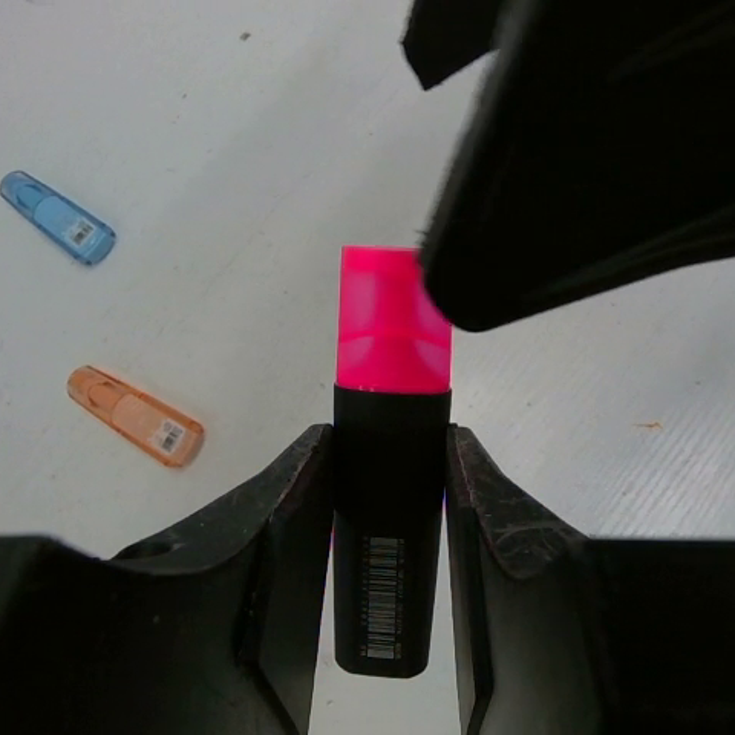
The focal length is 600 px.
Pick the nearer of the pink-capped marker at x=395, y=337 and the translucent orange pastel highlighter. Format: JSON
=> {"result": "pink-capped marker"}
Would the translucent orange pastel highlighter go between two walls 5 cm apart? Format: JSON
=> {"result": true}
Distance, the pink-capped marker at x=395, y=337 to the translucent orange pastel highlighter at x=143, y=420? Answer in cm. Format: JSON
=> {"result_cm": 23.5}
